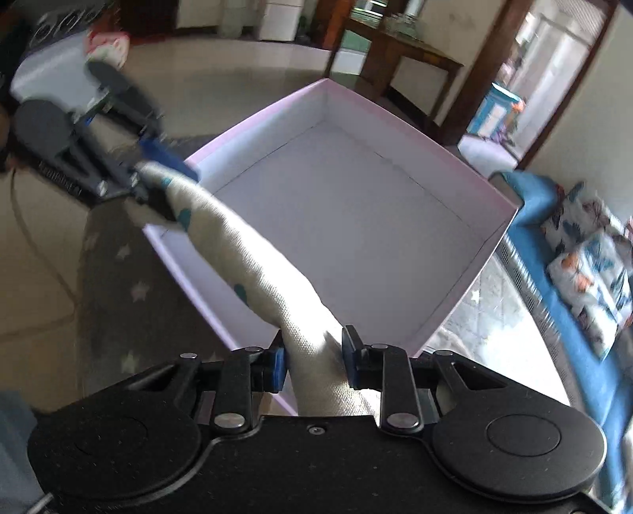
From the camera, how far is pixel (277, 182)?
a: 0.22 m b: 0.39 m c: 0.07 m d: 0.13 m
b
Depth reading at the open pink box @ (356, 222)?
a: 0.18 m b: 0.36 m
b
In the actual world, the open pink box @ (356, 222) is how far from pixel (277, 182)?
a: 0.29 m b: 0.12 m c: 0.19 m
b
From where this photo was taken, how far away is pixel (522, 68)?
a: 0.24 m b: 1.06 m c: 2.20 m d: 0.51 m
c
